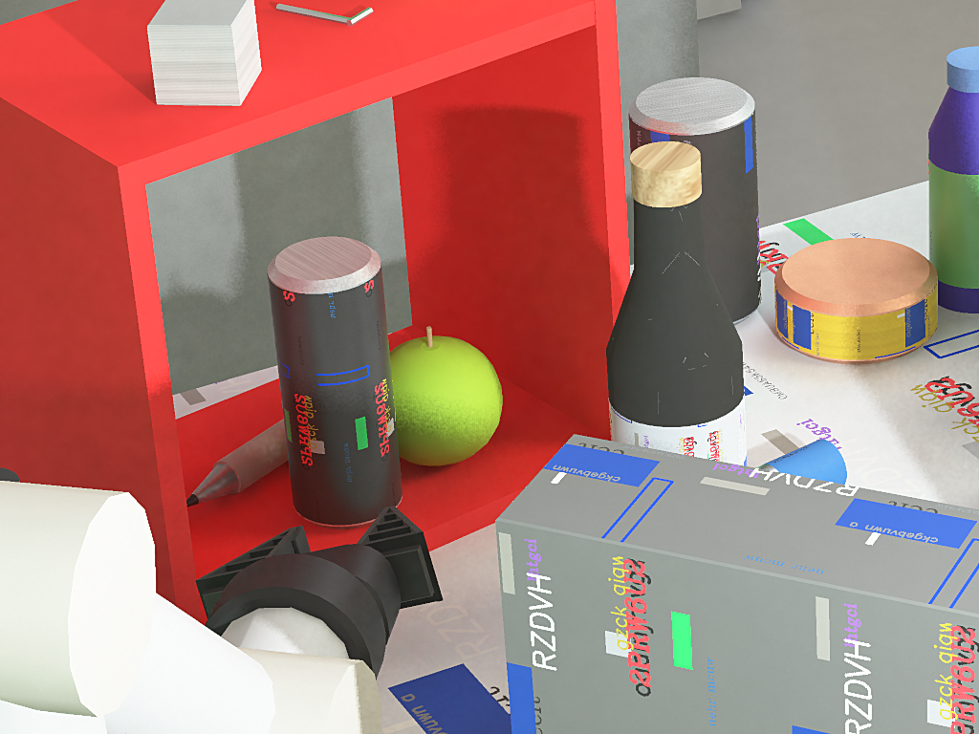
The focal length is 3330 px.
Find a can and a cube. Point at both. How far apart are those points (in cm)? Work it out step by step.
Can: at (856, 300), depth ~ 171.3 cm
Cube: at (204, 52), depth ~ 144.2 cm
Difference in the image plane ~ 32.8 cm
Depth difference = 171.3 - 144.2 = 27.1 cm
Distance = sqrt(difference in the image plane**2 + depth difference**2) = sqrt(32.8**2 + 27.1**2) = 42.5 cm
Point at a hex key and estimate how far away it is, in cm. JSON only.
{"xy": [325, 15], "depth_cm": 153.0}
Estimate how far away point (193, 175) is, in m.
2.069
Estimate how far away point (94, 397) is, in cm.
150.5
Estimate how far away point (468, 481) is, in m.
1.624
